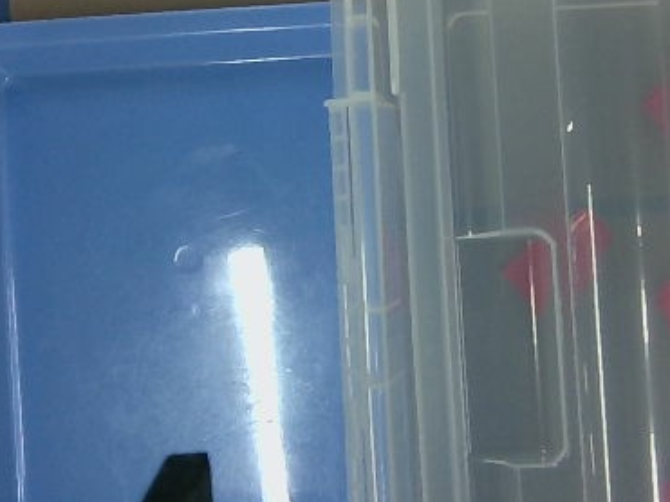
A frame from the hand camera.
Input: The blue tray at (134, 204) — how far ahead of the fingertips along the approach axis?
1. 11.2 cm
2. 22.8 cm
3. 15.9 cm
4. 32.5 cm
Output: 4.
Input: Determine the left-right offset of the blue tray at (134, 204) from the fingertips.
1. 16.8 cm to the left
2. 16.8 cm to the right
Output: 1.
